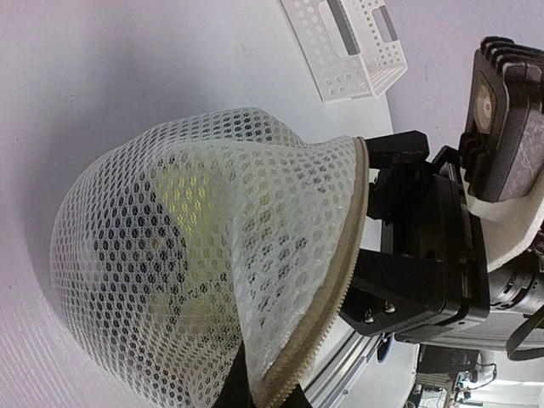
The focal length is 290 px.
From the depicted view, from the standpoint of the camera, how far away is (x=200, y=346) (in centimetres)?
10.8

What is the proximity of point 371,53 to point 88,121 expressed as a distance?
570 millimetres

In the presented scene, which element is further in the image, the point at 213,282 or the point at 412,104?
the point at 412,104

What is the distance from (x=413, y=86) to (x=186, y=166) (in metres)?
0.702

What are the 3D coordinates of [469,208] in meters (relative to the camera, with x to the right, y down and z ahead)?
(0.084, 0.004, 0.099)

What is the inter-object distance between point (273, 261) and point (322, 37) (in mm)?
350

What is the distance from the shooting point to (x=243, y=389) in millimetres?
62

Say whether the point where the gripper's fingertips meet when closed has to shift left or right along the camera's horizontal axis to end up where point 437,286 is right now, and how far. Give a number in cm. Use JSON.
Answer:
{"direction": "right", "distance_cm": 6.8}

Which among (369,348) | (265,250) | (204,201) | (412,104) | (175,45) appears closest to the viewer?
(265,250)

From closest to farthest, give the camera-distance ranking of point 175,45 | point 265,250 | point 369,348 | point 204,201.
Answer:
1. point 265,250
2. point 204,201
3. point 175,45
4. point 369,348

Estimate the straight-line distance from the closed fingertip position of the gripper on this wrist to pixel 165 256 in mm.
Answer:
50

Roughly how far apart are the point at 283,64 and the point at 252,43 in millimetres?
56

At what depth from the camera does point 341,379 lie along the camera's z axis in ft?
1.279

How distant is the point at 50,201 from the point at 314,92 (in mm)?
345

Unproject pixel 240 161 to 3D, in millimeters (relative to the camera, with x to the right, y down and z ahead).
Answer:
(-9, -13, 100)

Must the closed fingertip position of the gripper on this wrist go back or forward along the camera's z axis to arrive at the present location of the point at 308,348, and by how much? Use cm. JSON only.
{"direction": "back", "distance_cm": 2.9}

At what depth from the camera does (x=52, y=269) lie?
131 millimetres

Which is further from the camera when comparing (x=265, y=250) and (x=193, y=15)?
(x=193, y=15)

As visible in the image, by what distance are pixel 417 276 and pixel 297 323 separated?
63 millimetres

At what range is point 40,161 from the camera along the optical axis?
14.3 cm

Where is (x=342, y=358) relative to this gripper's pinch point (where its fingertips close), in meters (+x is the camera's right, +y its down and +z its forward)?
(0.123, 0.195, 0.303)

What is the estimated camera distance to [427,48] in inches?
22.44

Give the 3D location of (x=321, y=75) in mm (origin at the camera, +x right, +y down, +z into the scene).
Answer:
(78, -171, 371)

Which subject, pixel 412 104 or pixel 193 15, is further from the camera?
pixel 412 104

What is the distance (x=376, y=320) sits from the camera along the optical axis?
126mm

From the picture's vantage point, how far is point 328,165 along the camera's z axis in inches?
3.77

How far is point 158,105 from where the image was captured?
21.0cm
